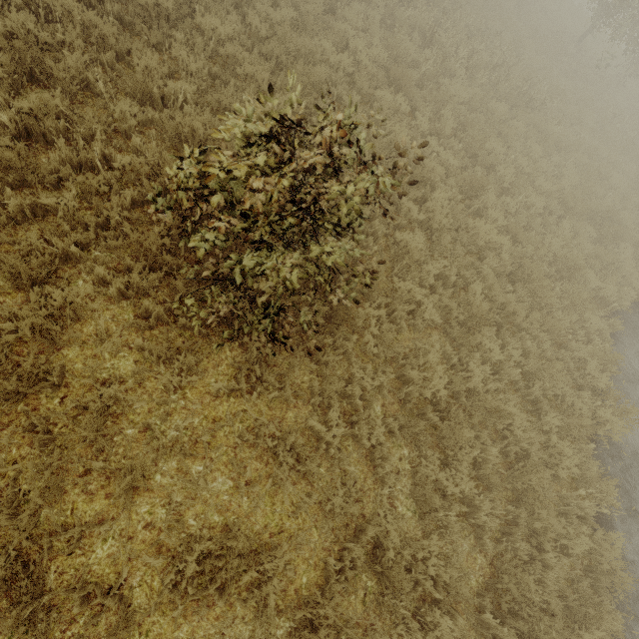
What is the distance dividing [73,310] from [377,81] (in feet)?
28.8

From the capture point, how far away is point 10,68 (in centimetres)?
424

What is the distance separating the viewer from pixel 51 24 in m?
4.80

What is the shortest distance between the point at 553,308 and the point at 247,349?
278 inches

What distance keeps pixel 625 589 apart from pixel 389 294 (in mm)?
5710

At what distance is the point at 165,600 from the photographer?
3080 millimetres

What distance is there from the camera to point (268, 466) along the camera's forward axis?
3898 millimetres

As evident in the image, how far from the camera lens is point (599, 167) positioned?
12.0m

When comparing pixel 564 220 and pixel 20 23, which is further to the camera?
pixel 564 220

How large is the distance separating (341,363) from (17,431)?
148 inches

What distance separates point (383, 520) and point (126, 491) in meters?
2.72

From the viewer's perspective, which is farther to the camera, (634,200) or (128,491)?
(634,200)

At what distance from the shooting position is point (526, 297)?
22.8 ft

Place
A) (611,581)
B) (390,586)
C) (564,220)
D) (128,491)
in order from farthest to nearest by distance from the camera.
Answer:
(564,220) > (611,581) > (390,586) > (128,491)

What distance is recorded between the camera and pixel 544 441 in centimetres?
580

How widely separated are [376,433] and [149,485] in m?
2.71

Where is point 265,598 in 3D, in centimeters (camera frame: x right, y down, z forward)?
(-58, 295, 338)

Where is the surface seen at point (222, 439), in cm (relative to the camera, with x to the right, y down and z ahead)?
(-116, 144, 382)

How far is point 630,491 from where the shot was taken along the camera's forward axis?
6301mm

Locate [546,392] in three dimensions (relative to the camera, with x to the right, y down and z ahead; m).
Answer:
(4.29, 1.39, 6.04)

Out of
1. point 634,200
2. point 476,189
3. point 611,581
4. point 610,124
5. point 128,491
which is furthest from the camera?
point 610,124

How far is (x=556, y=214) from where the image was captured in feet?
30.0

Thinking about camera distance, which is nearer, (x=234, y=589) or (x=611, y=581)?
(x=234, y=589)
